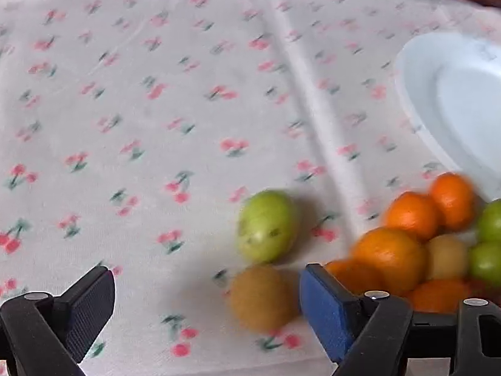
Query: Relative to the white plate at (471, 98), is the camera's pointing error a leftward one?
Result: yes
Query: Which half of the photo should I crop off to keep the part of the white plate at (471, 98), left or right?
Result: left
